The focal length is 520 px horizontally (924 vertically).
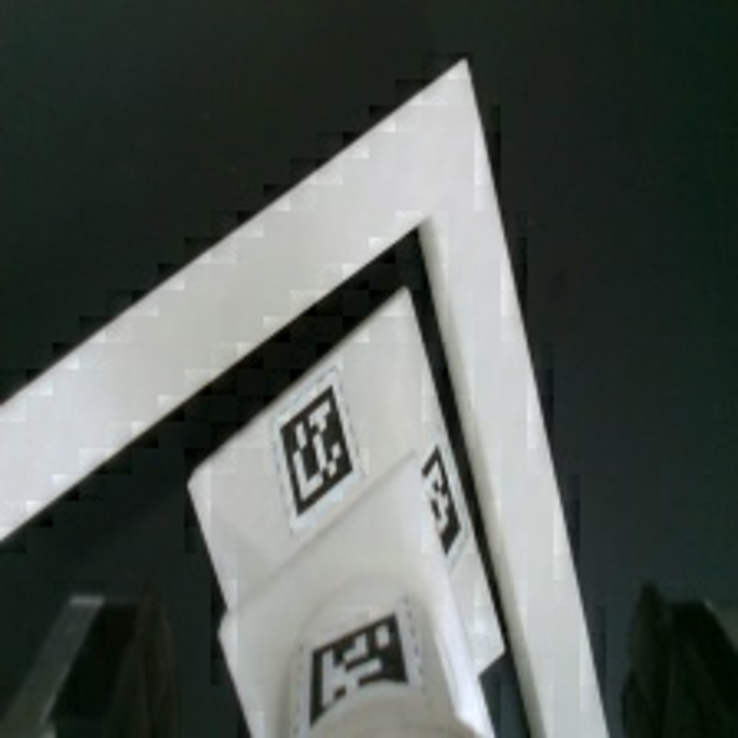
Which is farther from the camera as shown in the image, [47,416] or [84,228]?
[84,228]

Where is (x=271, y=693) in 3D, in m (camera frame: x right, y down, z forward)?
(-0.026, 0.047, 0.132)

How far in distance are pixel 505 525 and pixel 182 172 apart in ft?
0.427

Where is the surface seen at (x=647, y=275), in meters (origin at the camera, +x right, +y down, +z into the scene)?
(0.106, -0.019, 0.203)

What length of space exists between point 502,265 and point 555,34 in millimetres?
62

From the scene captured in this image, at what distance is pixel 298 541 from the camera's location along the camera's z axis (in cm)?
16.9

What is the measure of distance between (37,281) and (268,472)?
0.289ft

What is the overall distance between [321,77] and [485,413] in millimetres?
88

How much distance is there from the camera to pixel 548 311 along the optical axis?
200mm

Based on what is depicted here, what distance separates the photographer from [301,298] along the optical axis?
0.162 meters

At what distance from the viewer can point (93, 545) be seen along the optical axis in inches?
7.45

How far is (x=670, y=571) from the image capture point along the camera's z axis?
8.43 inches

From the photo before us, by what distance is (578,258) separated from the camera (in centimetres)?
20.0

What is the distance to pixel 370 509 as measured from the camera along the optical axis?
0.134 metres

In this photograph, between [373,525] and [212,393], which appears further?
[212,393]

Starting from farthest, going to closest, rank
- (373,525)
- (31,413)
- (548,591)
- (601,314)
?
(601,314), (548,591), (31,413), (373,525)

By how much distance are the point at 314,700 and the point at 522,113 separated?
142 mm

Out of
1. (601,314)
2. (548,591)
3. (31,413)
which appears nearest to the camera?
(31,413)

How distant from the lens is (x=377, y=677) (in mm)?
106

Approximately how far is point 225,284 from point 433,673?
0.091m

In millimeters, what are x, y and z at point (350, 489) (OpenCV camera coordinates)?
(-8, 23, 170)

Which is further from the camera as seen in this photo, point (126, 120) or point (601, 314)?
point (601, 314)

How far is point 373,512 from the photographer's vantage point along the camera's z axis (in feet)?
0.438
